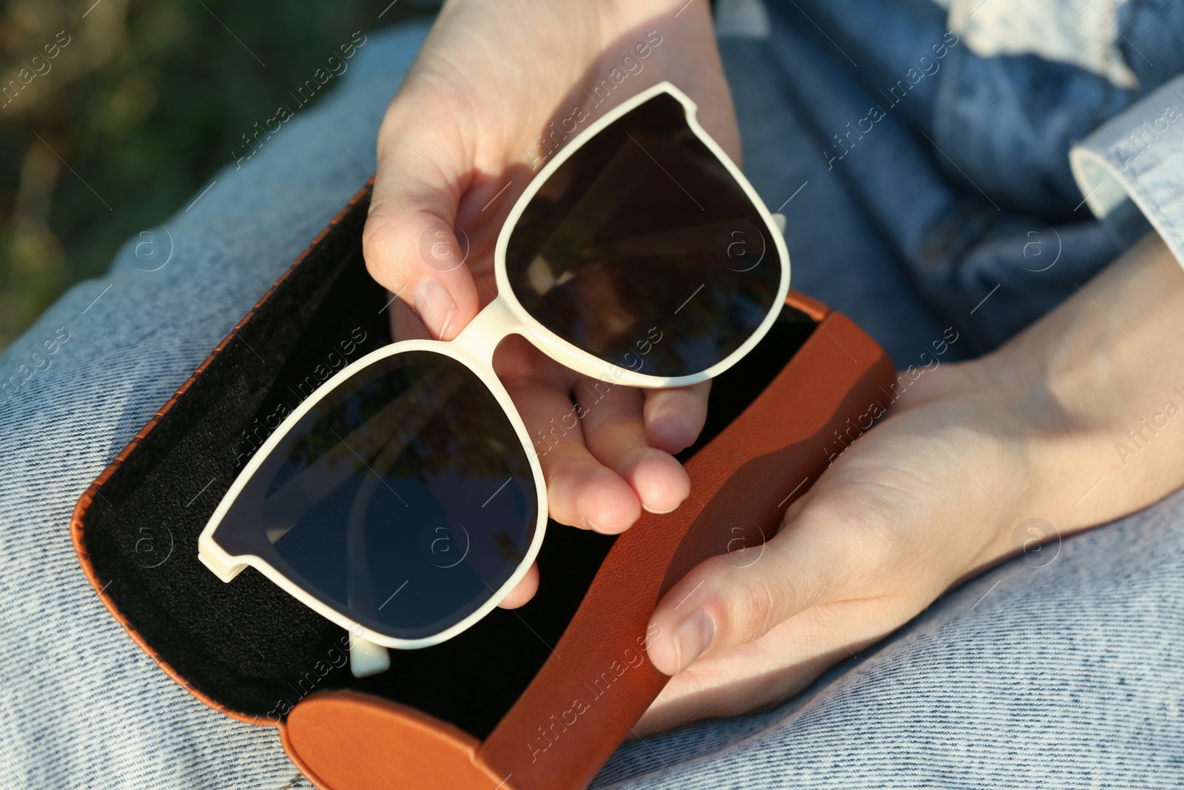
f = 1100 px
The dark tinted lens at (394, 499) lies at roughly 0.200 meters from the camera.
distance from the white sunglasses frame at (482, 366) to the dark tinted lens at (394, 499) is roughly 0.033 meters
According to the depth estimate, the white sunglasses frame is 0.217 meters from the camera.
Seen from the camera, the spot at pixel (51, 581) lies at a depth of 0.197 meters.
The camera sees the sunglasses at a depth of 0.210 meters.
